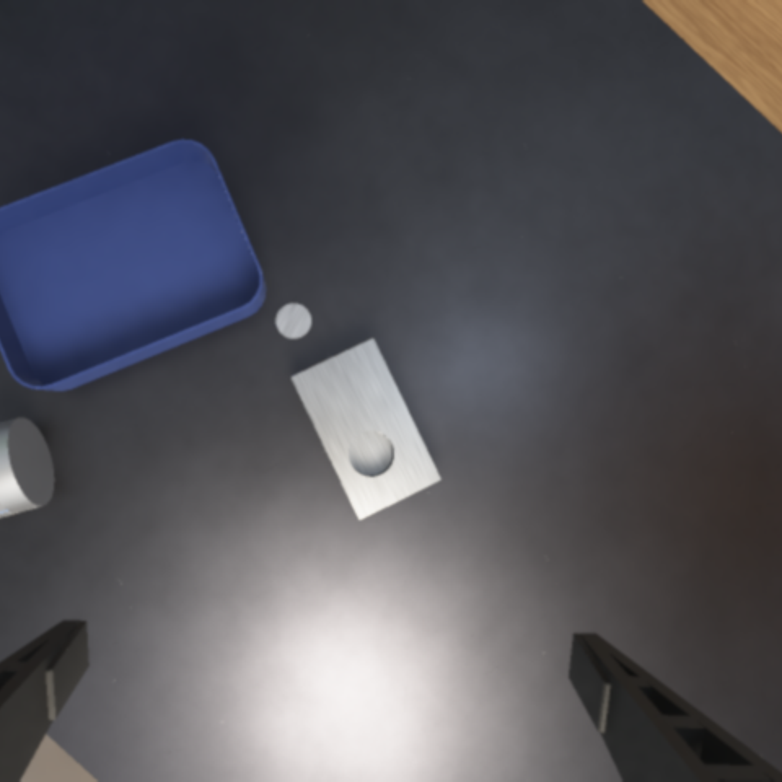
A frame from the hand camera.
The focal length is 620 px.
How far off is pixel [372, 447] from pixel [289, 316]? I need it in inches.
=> Around 4.2 inches.
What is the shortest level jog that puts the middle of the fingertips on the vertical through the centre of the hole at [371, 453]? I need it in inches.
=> Around 1.7 inches.
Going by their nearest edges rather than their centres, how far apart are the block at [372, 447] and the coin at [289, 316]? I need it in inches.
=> Around 0.9 inches.
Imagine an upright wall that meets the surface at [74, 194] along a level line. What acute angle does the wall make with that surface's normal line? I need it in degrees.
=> Around 89 deg.
